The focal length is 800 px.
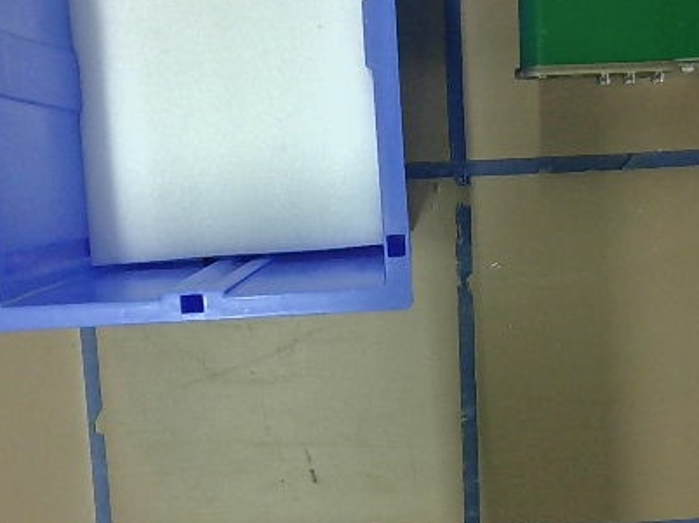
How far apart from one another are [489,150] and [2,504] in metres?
0.39

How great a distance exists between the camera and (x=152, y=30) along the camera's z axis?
468 millimetres

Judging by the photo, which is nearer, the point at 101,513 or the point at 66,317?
the point at 66,317

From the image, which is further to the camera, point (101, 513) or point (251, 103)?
point (101, 513)

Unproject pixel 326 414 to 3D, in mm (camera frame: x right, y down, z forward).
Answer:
(-15, 99, 520)

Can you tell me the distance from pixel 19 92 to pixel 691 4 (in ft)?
1.12

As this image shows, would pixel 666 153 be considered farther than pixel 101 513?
No

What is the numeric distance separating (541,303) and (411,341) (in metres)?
0.09

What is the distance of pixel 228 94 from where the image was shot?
46.9 cm

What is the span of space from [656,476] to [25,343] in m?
0.42

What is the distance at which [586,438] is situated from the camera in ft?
1.67

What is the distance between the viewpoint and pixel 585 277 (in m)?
0.50

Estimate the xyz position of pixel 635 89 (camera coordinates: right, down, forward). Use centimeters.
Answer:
(17.4, -10.5, 48.0)

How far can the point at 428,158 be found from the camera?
1.626 feet

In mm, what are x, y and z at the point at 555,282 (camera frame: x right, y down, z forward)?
(130, 13, 498)

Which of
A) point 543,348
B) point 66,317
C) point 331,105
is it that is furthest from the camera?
point 543,348

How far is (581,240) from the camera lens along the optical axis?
1.619ft

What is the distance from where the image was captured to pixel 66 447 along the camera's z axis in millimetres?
538

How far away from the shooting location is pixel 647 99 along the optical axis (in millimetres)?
480

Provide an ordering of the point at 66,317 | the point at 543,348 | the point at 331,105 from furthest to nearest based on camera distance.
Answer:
the point at 543,348 → the point at 331,105 → the point at 66,317

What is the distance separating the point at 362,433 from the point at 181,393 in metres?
0.12

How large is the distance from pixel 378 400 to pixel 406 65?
21.2 centimetres

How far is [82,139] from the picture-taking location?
18.73 inches
